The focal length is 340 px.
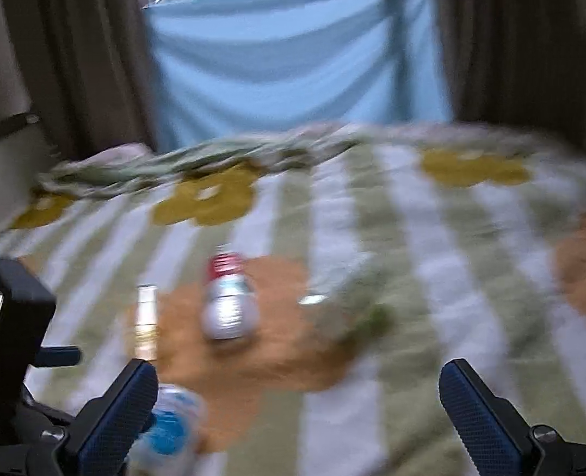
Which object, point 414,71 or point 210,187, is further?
point 414,71

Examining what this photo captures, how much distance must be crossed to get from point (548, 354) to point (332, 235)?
351 mm

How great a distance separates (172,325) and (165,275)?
0.385 feet

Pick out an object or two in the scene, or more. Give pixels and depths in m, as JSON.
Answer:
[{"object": "blue cloth", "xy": [296, 63], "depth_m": 1.076}, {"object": "blanket", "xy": [459, 243], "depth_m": 0.440}, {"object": "white cup", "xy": [168, 434], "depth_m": 0.210}]

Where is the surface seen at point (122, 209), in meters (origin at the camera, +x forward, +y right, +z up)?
(0.719, -0.403, 0.073)

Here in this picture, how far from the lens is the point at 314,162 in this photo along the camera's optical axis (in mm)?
732

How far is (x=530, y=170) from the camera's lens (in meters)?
0.53

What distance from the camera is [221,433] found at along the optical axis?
26.8cm

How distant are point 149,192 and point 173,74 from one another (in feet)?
2.05

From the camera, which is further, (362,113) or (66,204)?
(362,113)

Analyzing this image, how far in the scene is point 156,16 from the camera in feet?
3.20

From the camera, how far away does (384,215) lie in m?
0.52

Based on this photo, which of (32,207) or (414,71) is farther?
(414,71)

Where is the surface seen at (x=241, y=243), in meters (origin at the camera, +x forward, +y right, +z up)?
(0.540, -0.083, -0.009)

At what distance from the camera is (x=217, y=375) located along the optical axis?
1.076 ft

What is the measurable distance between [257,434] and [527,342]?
0.959 feet

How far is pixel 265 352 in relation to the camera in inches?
13.57

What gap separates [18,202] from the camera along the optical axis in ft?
2.78
